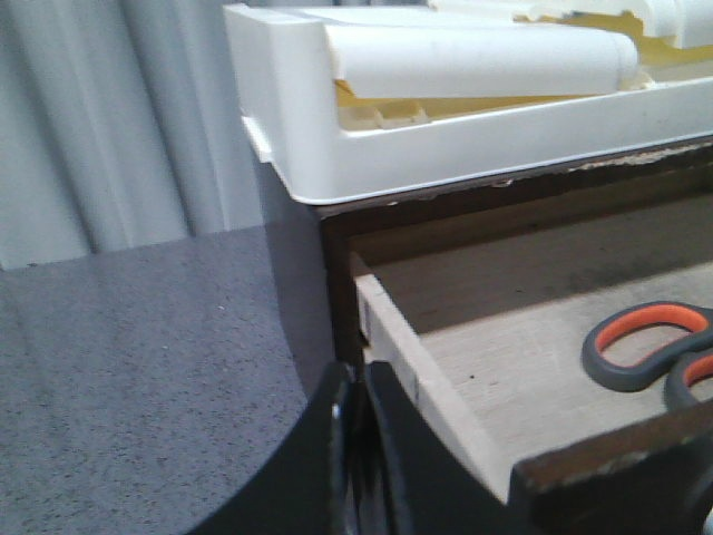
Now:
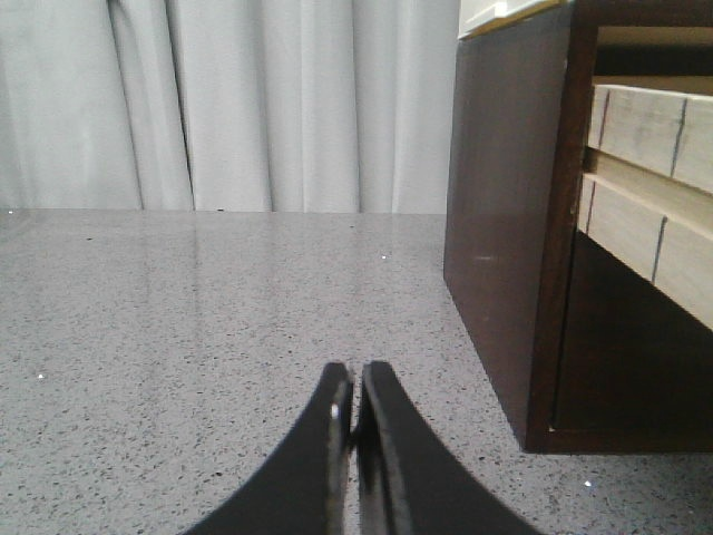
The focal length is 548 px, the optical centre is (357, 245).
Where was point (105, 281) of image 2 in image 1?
out of view
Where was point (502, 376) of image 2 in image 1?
hidden
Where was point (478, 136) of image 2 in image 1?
[279, 237]
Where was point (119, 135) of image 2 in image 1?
out of view
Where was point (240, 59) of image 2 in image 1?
[9, 102]
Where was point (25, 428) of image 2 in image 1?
out of view
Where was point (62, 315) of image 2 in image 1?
out of view
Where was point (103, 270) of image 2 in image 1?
out of view
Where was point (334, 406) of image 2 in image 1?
on the gripper
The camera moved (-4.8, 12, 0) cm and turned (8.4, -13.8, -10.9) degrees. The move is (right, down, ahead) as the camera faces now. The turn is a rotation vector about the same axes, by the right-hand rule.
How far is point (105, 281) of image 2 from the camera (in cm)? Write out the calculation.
Same point in image 1: out of view, so can't triangulate
Depth by eye: about 50.3 cm
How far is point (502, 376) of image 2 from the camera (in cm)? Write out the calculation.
Same point in image 1: hidden, so can't triangulate
Depth by eye: about 30.7 cm
